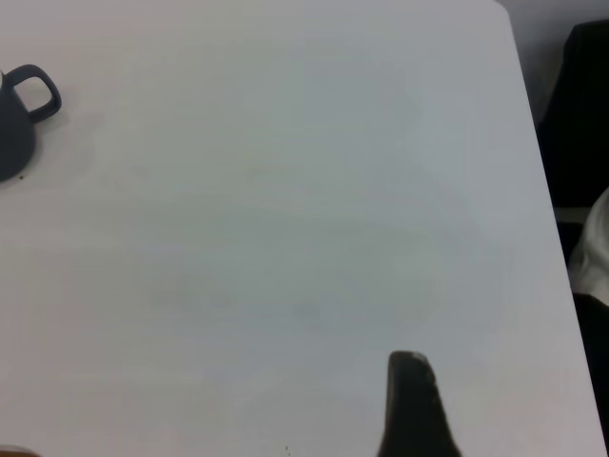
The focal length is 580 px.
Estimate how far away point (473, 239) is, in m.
0.540
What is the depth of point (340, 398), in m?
0.458
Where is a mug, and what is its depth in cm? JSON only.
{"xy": [17, 135], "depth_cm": 51.7}
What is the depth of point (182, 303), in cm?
49.1
